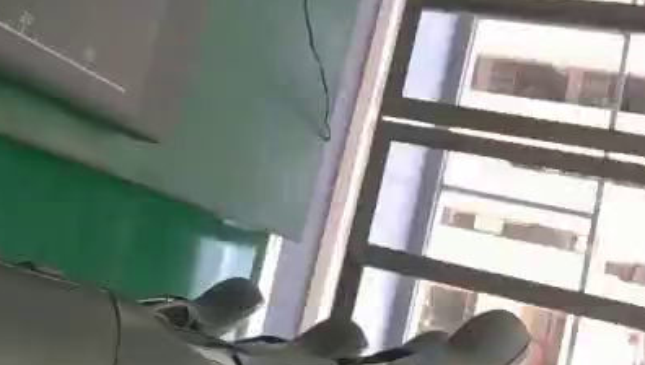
Prompt: What is the true 3D distance from the surface at [100, 69] to the surface at [49, 31]? Tell me briefly.
Response: Close to 4.7 centimetres.

Prompt: What is the true 3D distance from the surface at [116, 17] to the surface at [67, 39]? Tell me briefly.
Response: Close to 4.3 centimetres.

Prompt: What is the true 3D distance from the surface at [98, 116] to the surface at [193, 129]? Tell me briefly.
Response: Close to 12.8 centimetres.

Prompt: Order the surface at [49, 31] and the surface at [193, 129] by distance to the camera: which is closest? Answer in a sentence.
Response: The closer one is the surface at [49, 31].

Prompt: Which is the more distant of the surface at [100, 69] and the surface at [272, 109]? Tell me briefly.
Response: the surface at [272, 109]

Prompt: what is distance of the surface at [116, 17] to the camera
Answer in a sentence.
Response: It's about 42.0 centimetres away.

